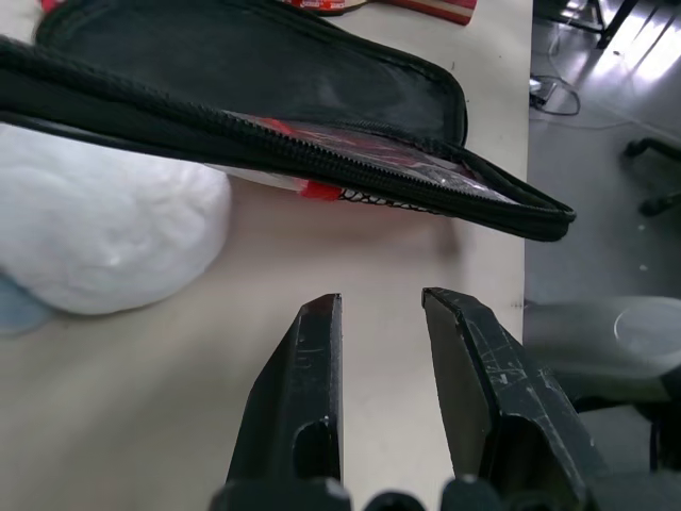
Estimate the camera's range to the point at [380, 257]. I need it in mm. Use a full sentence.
The point at [380, 257] sits 198 mm from the camera.
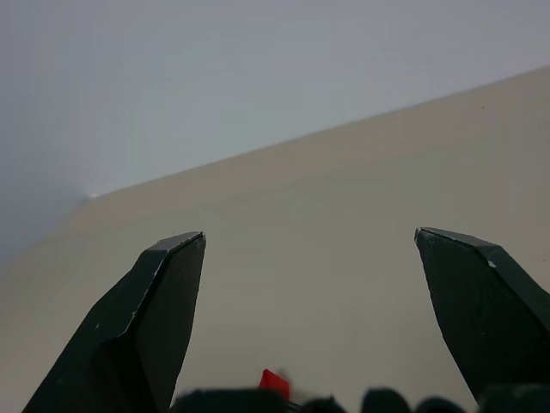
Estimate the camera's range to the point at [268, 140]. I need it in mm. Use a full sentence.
The point at [268, 140] sits 694 mm from the camera.
